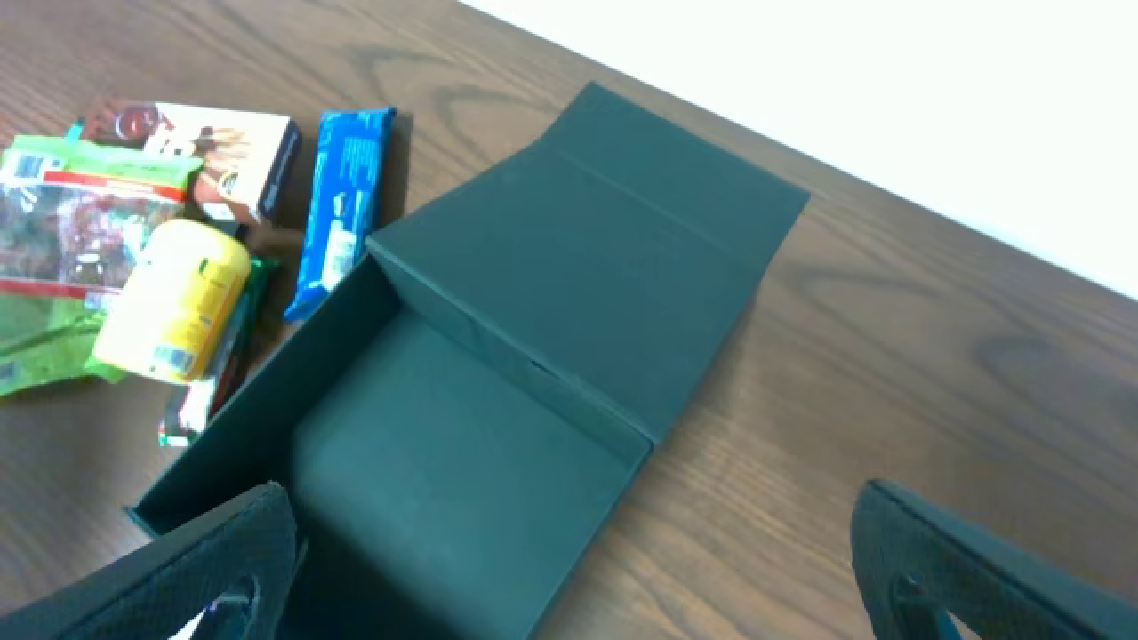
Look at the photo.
Prompt: What distance is the yellow can from the camera at?
Response: ~329 mm

Prompt: how long is the yellow can actually, not in the image
Response: ~95 mm

